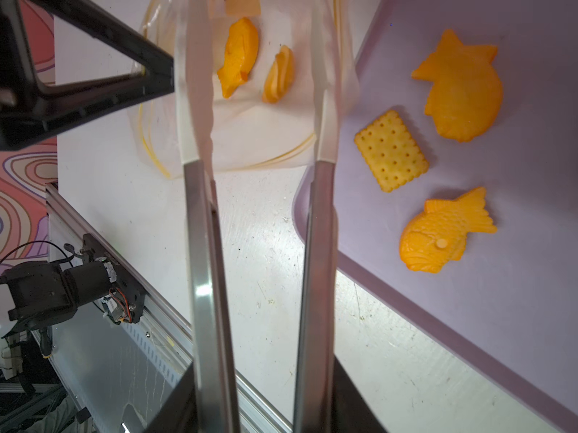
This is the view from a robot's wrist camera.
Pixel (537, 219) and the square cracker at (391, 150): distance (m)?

0.094

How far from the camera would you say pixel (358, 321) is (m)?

0.226

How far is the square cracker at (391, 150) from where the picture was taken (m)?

0.185

